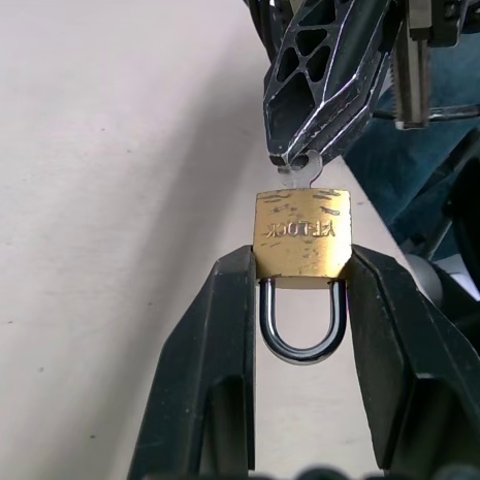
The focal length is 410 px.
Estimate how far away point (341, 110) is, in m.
0.10
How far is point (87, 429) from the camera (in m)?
0.14
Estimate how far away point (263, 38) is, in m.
0.15
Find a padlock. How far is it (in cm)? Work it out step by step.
Pixel: (302, 227)
Edges: (302, 189), (302, 363)
Span in the image = 363 − 189 = 174 px
True span ≈ 3.9 cm
Depth = focal length × true span / span in the image = 410 × 3.9 / 174 = 9.2 cm
